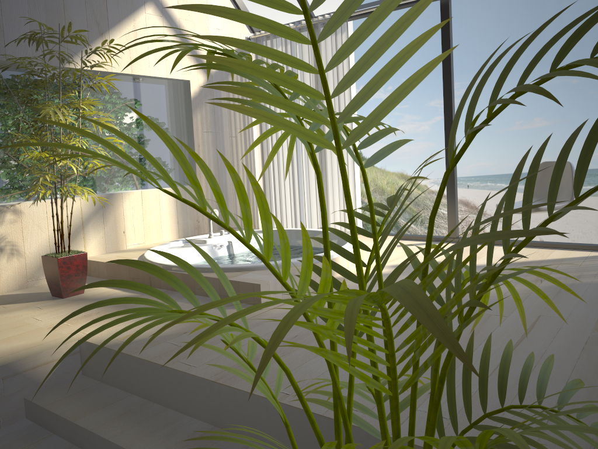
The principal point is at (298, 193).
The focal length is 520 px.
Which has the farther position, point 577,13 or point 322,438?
point 577,13

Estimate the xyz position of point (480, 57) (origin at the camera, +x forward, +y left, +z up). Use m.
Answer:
(13.64, -4.80, 3.60)

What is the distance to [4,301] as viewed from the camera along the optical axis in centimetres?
324

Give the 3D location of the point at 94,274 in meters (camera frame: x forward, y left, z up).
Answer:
(3.81, 1.50, -0.60)

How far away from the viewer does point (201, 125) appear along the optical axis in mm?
4893

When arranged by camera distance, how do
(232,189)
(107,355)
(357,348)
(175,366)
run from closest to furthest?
(357,348) → (175,366) → (107,355) → (232,189)

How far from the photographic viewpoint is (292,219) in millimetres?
5286

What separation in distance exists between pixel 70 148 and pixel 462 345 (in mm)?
1934

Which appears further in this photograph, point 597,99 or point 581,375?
point 597,99

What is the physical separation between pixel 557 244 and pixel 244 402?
3019 millimetres

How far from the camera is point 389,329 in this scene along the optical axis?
1.44ft

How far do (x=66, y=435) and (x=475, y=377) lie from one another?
5.23 ft

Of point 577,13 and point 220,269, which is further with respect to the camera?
point 577,13

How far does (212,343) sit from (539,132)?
13.0 meters

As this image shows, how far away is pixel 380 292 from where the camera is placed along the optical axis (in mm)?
308

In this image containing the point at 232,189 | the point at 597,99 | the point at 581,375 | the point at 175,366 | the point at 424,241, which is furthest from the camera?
the point at 597,99

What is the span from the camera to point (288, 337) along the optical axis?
7.66ft

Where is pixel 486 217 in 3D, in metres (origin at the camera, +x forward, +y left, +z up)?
(13.95, -5.05, -0.66)

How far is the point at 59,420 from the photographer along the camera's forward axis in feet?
6.80

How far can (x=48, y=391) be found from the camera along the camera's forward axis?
2303 millimetres

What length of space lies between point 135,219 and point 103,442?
2604mm

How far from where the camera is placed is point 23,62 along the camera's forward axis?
3.20 meters

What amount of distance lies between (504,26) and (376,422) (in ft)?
45.3
